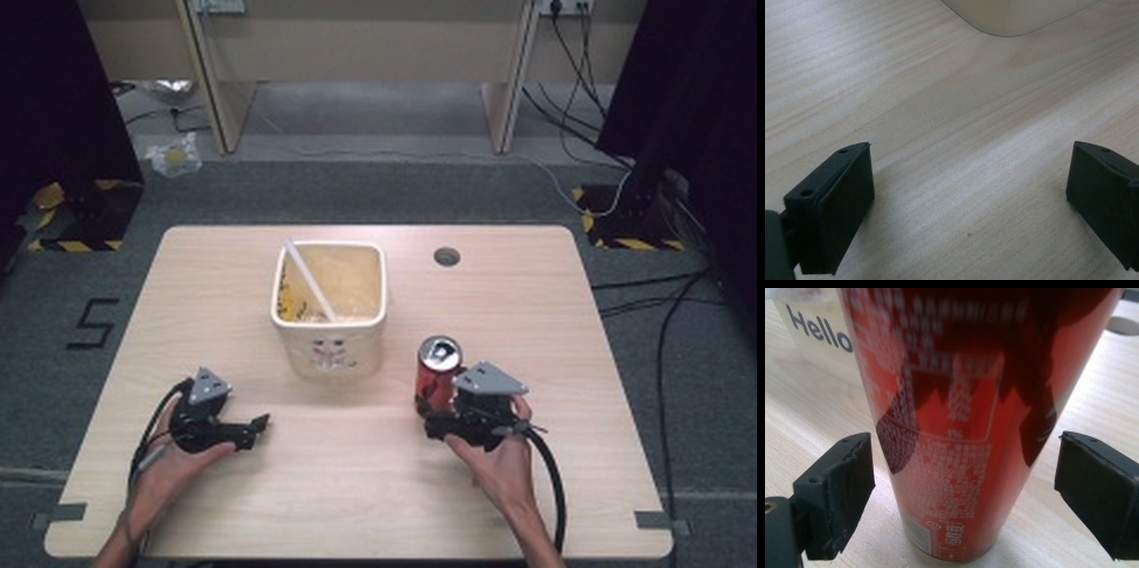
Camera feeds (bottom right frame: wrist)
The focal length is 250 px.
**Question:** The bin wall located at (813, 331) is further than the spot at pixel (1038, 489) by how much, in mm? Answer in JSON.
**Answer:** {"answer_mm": 32}

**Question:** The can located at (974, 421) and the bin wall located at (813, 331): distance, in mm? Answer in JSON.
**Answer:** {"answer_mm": 194}

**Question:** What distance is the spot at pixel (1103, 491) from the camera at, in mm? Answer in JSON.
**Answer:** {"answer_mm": 75}

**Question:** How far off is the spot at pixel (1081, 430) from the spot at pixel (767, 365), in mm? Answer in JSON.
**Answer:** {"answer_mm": 282}

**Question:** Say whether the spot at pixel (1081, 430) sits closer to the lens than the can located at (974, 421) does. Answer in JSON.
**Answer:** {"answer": false}

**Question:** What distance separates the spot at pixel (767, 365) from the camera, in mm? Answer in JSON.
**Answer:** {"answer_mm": 232}

